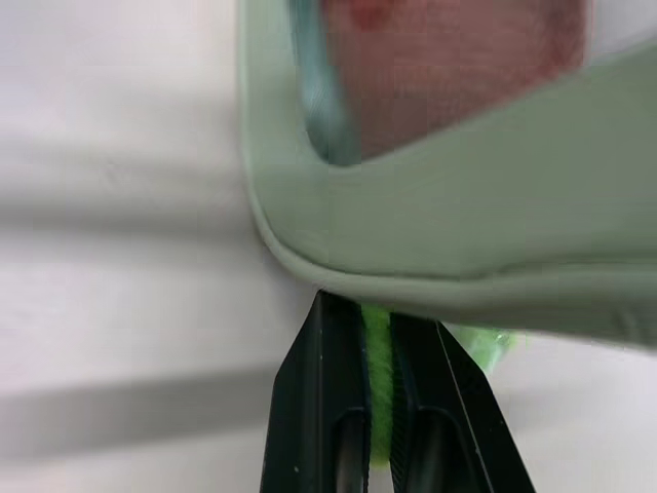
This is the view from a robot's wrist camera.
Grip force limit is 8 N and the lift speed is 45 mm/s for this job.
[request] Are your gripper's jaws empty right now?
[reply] No, they're holding something green.
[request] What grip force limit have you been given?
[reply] 8 N
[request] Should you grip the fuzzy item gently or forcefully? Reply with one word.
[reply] Gently
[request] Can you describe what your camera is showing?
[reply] Black gripper jaws pinch a fuzzy bright green item over a blurry white surface, while a large pale green object with a reddish area fills the upper right.
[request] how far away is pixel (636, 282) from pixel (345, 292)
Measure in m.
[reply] 0.046 m
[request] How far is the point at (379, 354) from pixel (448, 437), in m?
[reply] 0.016 m
